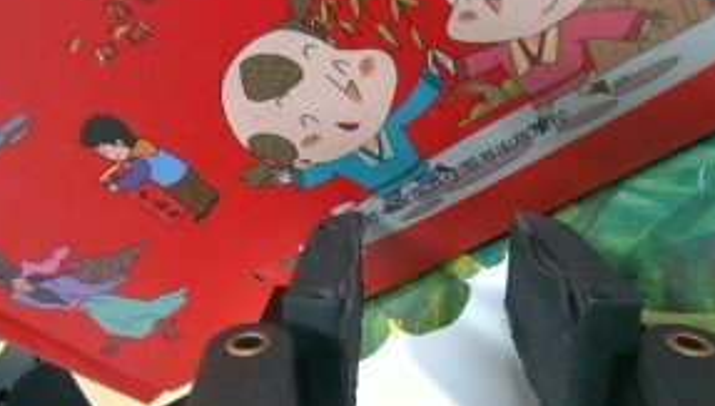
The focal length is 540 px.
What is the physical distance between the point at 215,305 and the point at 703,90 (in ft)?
0.331

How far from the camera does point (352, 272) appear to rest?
78 millimetres

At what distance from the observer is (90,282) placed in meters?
0.107

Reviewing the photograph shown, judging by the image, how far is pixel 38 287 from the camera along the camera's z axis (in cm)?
11.9

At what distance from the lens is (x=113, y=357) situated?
0.123m

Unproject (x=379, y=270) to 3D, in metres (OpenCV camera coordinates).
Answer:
(0.005, 0.015, 0.124)

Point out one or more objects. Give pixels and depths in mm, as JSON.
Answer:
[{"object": "red picture book", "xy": [359, 83], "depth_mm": 93}]

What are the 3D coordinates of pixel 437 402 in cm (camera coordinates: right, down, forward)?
(1.7, 4.2, 11.2)

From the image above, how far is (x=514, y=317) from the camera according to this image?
9.5 centimetres

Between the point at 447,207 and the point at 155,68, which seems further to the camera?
the point at 447,207

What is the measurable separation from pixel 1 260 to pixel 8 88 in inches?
2.10

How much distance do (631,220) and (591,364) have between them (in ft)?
0.159

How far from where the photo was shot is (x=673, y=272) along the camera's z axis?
3.85 inches

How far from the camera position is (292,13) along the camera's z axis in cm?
8.5

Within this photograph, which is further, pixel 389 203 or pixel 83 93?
pixel 389 203

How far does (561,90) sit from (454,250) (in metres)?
0.043

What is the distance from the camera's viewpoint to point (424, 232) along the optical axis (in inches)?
4.52

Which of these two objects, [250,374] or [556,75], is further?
[556,75]
